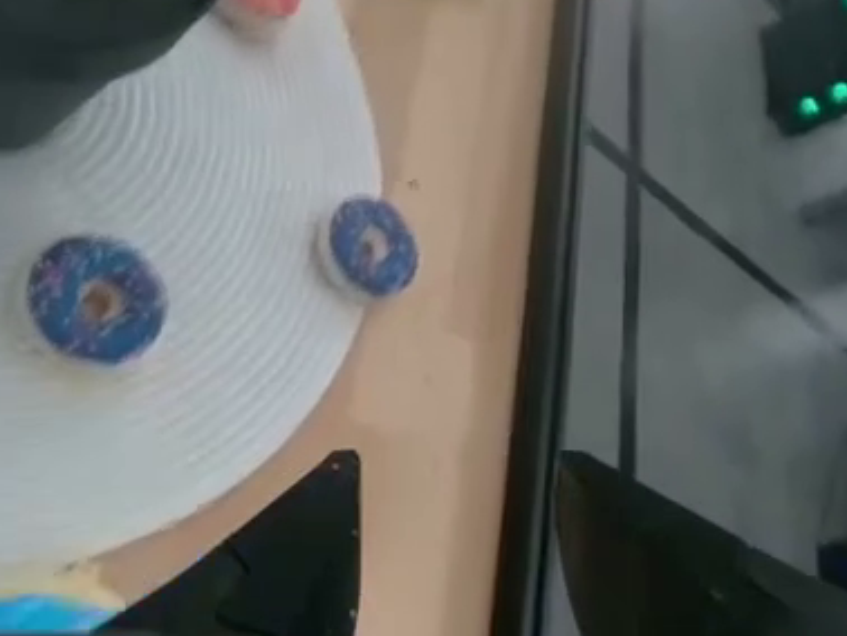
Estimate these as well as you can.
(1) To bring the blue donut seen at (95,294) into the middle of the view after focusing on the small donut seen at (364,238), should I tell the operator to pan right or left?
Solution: left
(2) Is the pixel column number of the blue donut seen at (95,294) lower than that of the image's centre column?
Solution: yes
